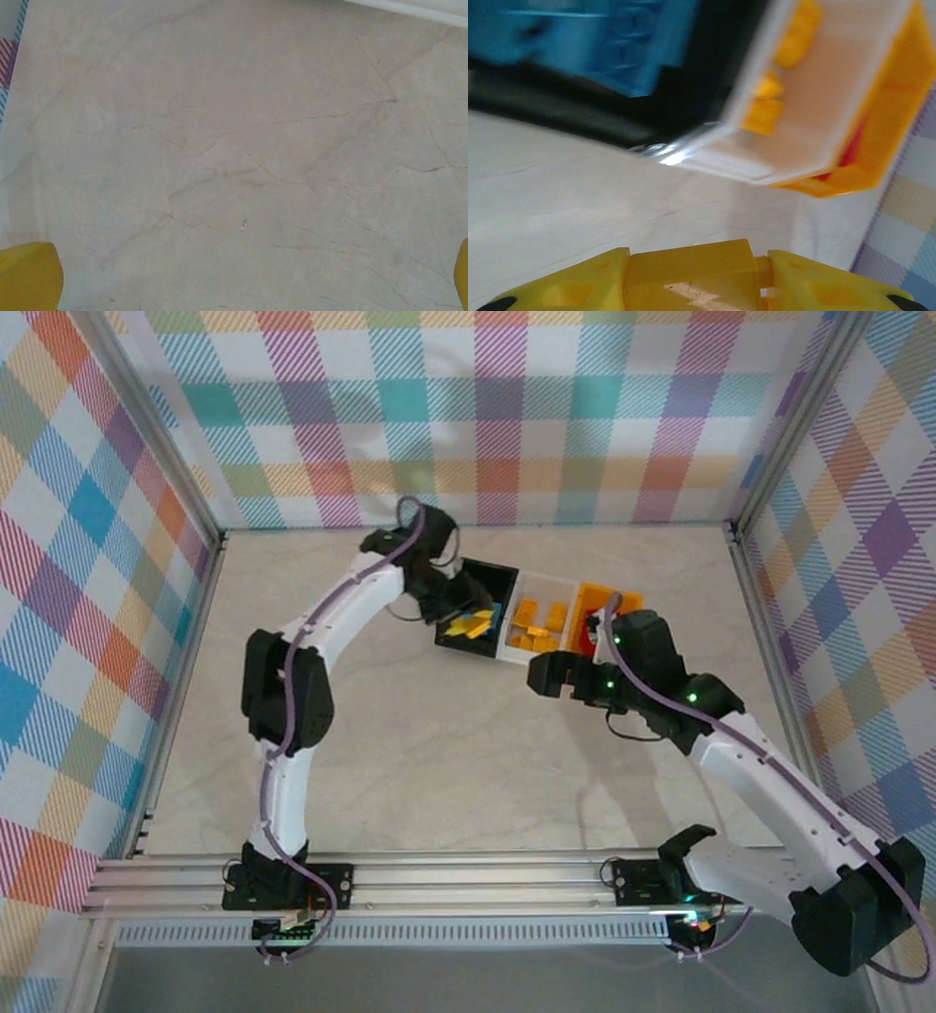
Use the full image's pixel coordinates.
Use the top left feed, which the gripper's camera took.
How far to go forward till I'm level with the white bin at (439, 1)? 174 millimetres
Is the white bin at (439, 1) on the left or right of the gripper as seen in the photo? right
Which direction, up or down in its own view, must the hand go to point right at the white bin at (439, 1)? up
